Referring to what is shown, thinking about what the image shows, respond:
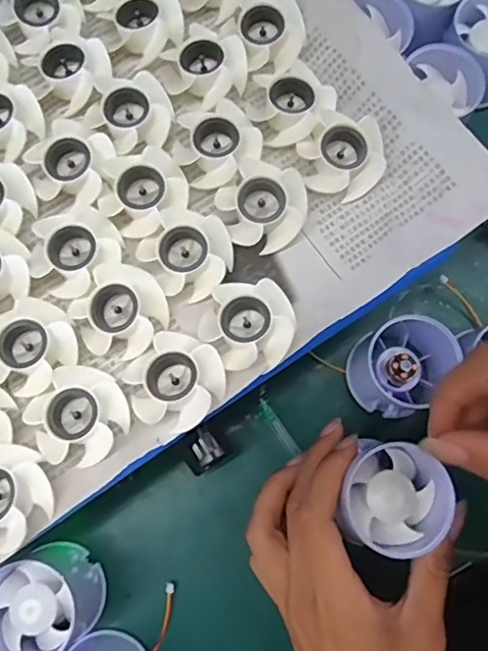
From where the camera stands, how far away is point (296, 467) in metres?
0.294

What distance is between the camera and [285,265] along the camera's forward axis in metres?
0.275

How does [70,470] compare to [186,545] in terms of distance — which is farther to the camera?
[186,545]

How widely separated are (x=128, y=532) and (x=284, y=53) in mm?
284

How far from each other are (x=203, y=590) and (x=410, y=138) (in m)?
0.277

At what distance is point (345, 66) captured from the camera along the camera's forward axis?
0.957 feet

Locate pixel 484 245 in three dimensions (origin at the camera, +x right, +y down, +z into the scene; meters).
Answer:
(0.161, -0.053, 0.370)

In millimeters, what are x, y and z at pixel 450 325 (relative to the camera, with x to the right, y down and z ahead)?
(133, 0, 357)

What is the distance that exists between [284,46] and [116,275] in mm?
150

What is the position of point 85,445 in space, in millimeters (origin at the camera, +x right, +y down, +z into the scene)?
(-73, 55, 254)

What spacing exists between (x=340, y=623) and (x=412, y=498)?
0.066m

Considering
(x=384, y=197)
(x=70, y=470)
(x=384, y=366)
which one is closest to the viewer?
(x=70, y=470)

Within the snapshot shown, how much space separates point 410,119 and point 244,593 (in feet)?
0.920

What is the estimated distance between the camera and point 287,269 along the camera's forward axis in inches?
10.83

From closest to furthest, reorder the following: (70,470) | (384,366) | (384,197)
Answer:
(70,470)
(384,197)
(384,366)

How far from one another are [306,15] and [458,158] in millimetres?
114

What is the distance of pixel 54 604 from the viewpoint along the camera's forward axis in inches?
11.27

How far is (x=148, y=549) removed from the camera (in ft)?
1.082

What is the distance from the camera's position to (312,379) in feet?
1.141

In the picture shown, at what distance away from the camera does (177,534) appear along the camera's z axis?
333 mm

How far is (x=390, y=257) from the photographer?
271 millimetres

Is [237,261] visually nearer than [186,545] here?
Yes

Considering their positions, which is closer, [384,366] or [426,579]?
[426,579]
